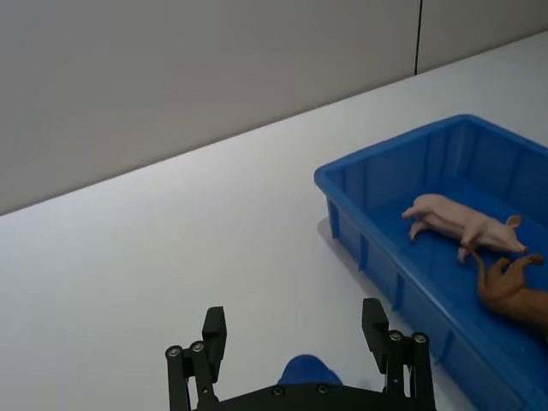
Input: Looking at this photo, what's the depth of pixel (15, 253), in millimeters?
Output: The depth is 362mm.
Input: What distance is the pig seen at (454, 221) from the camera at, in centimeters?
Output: Approximately 28.2cm.
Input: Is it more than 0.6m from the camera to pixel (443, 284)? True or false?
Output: False.
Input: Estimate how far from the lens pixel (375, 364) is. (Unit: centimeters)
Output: I'd say 23.9cm.
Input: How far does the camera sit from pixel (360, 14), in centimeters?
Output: About 49.8cm from the camera.
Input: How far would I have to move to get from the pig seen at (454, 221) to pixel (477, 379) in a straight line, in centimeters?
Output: approx 13.0cm
